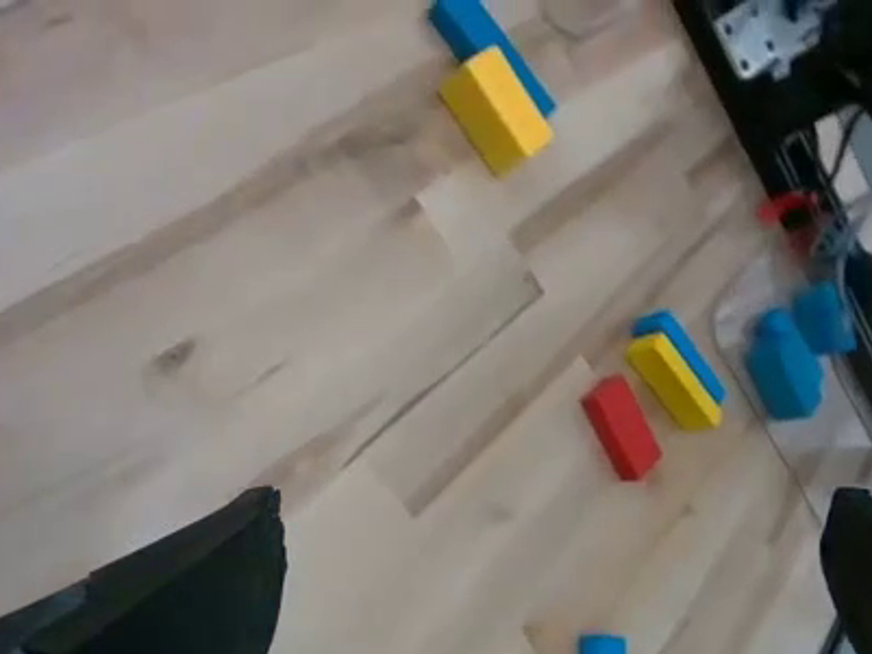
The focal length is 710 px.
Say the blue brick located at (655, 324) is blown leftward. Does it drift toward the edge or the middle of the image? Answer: The middle.
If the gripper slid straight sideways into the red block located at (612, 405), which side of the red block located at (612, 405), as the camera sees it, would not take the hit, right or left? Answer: Right.
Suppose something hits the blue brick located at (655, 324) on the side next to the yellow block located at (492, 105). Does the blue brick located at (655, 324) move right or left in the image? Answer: Right.
